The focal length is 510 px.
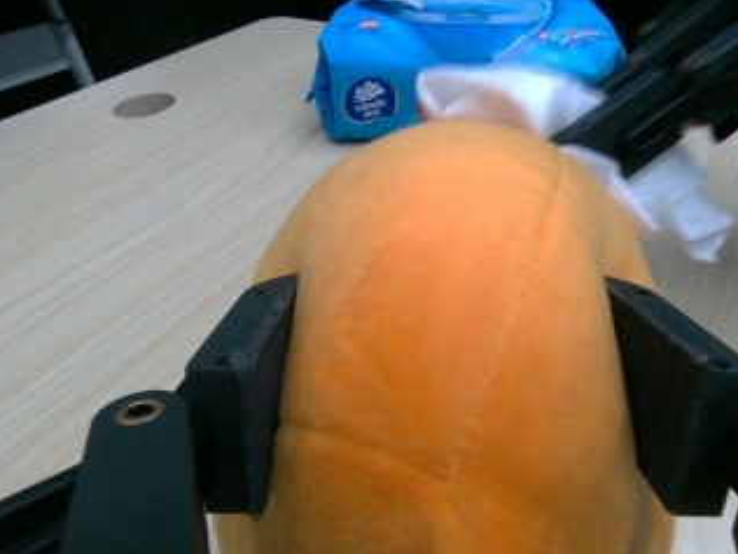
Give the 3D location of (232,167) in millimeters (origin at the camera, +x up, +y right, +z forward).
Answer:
(72, -89, 340)

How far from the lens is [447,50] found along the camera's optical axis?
308 mm

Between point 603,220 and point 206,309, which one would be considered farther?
point 206,309

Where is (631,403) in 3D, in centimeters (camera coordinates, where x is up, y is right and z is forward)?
(-2.1, 4.3, 8.0)

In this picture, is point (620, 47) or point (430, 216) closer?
point (430, 216)

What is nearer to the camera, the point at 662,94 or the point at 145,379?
the point at 662,94

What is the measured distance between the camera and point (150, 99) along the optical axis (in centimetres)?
44.2

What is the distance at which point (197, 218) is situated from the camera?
0.298m

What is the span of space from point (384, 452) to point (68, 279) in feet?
0.819

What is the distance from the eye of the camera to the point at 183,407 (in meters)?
0.066

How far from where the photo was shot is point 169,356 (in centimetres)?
22.1

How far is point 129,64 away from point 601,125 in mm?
2016

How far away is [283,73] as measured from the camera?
463 millimetres

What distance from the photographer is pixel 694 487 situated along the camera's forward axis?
6.9 cm

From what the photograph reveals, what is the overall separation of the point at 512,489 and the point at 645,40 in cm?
17.6

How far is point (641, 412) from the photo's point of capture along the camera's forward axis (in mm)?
78

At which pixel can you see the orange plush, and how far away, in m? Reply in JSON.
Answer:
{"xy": [454, 337], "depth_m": 0.074}

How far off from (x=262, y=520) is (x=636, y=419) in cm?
6.1
